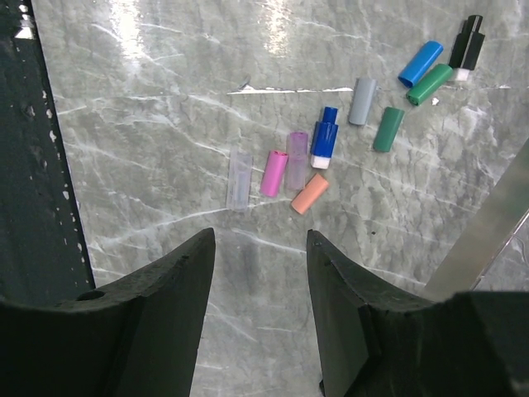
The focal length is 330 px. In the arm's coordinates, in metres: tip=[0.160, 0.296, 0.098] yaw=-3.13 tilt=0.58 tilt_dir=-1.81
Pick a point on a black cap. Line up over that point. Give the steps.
Black cap: pixel (469, 41)
Going straight down, the gripper lands at: (245, 187)
Gap right in the image ≈ 0.150 m
Gap up in the image ≈ 0.095 m
Image right, in the arm's axes = (cos(yaw), sin(yaw)) = (cos(-3.13), sin(-3.13)) = (-1.000, -0.012)
Image up, in the arm's axes = (-sin(yaw), cos(yaw)) = (0.012, -1.000)
Move = gap right · image right + gap up · image up = 0.150 · (-1.000, -0.012) + 0.095 · (0.012, -1.000) = (-0.149, -0.097) m
Target = tip + move = (0.160, 0.296) + (-0.149, -0.097) = (0.011, 0.199) m
Length of the move = √((-0.149)² + (-0.097)²) = 0.178 m
Lined up before the move (within 0.02 m)? 0.178 ≥ 0.02, so no
